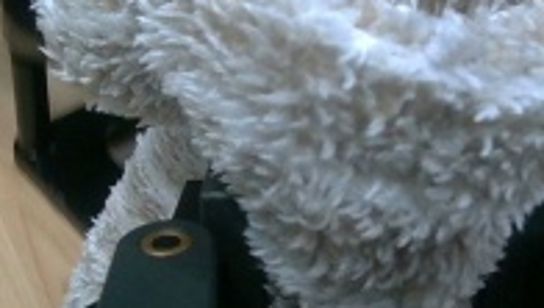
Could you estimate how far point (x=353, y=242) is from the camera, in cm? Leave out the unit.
7.1

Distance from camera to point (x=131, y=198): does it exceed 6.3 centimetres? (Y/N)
Y.

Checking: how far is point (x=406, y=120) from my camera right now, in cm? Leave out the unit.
6.5

